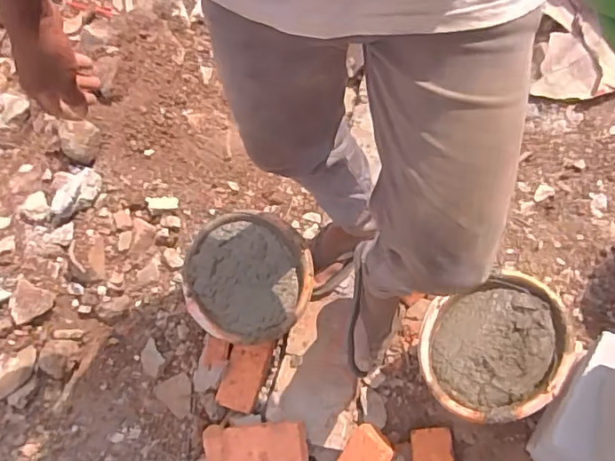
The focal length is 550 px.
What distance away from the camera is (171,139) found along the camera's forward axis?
1.192 metres

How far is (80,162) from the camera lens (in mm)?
1125

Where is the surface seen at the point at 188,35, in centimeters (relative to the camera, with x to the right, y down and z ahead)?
(-28.5, -47.2, 137.0)

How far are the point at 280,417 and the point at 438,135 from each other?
2.419ft

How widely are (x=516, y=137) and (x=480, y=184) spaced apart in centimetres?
5.4

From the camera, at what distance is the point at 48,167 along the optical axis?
3.738 ft

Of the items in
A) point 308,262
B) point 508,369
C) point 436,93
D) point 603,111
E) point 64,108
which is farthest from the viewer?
point 603,111

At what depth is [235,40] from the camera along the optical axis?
1.962ft

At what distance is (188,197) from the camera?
45.90 inches

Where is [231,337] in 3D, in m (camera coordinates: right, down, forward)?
(-0.133, 0.192, 0.979)

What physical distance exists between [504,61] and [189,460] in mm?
976

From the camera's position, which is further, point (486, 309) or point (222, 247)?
point (222, 247)

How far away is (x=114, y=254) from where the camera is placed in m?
1.109

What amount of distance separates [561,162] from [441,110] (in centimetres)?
83.6

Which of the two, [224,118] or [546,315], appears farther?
[224,118]

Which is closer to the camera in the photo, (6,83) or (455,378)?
(455,378)

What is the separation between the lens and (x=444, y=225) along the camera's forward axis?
1.639ft

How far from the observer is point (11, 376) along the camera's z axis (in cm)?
102.1

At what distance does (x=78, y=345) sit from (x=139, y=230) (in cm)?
25.5

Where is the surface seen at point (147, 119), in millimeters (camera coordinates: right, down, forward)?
(-334, -233, 1186)

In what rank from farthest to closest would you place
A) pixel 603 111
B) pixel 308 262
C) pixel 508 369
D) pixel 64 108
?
1. pixel 603 111
2. pixel 308 262
3. pixel 508 369
4. pixel 64 108

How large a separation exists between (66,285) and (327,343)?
0.521 meters

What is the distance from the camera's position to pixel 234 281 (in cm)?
101.6
